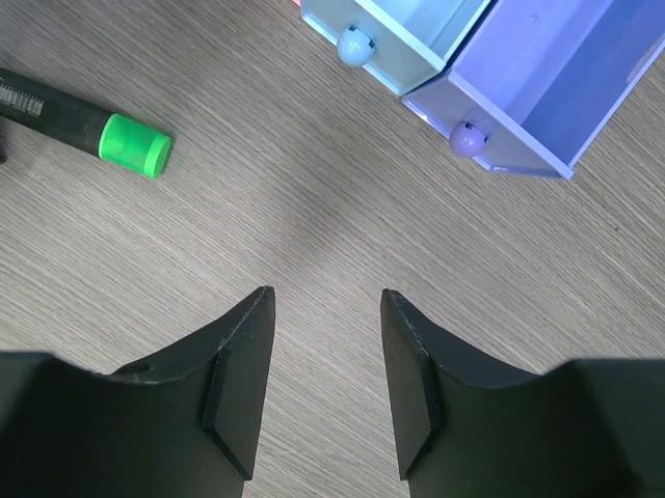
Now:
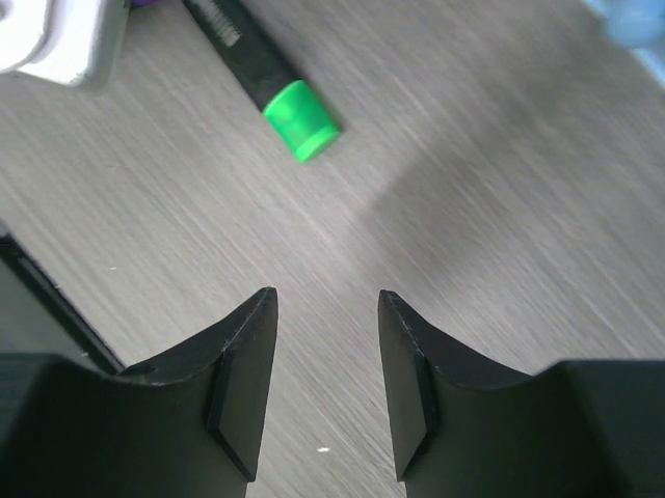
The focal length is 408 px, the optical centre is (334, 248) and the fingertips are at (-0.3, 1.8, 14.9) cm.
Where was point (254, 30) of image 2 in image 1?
[54, 92]
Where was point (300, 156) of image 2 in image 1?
[149, 172]
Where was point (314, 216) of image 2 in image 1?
[161, 236]
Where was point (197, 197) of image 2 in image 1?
[35, 243]
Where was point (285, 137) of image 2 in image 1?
[126, 163]
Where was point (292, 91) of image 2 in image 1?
[114, 124]
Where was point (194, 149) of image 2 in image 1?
[23, 197]
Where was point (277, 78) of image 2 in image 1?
[95, 119]
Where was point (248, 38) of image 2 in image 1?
[53, 101]
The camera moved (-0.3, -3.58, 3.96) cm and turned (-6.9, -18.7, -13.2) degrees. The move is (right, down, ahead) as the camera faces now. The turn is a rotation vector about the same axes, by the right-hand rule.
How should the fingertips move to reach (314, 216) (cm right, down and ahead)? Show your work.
Same point in image 1: (161, 236)
Lens distortion: small
Without the rotation = (161, 236) rotated by (6.9, 18.7, 13.2) degrees = (313, 167)
Parallax in y = 167 - 216 = -49 px
Pixels from centre = 167 - 248 = -81 px
Depth = (focal length * move down - pixels from centre * move ahead) / parallax = (408 * (-3.58) - (-81) * 3.96) / (-49) = (-1460.64 - (-320.76)) / (-49) = -1139.88 / (-49) = 23.3 cm
Right of the camera = (x - centre x) * depth / focal length = (314 - 334) * 23.3 / 408 = -1.1 cm
Down from the camera = (y - centre y) * depth / focal length = (216 - 248) * 23.3 / 408 = -1.8 cm
Offset = (right, down, depth) - fingertips = (-1.1, -1.8, 23.3) - (-0.3, 1.8, 14.9) = (-0.8, -3.6, 8.4) cm
If I closed now, would that point be between the fingertips? no
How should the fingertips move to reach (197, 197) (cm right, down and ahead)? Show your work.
Same point in image 1: (35, 243)
Lens distortion: small
Without the rotation = (35, 243) rotated by (6.9, 18.7, 13.2) degrees = (214, 153)
Parallax in y = 153 - 197 = -44 px
Pixels from centre = 153 - 248 = -95 px
Depth = (focal length * move down - pixels from centre * move ahead) / parallax = (408 * (-3.58) - (-95) * 3.96) / (-44) = (-1460.64 - (-376.2)) / (-44) = -1084.44 / (-44) = 24.6 cm
Right of the camera = (x - centre x) * depth / focal length = (197 - 334) * 24.6 / 408 = -8.3 cm
Down from the camera = (y - centre y) * depth / focal length = (197 - 248) * 24.6 / 408 = -3.1 cm
Offset = (right, down, depth) - fingertips = (-8.3, -3.1, 24.6) - (-0.3, 1.8, 14.9) = (-8.0, -4.9, 9.7) cm
If I closed now, would that point be between the fingertips? no
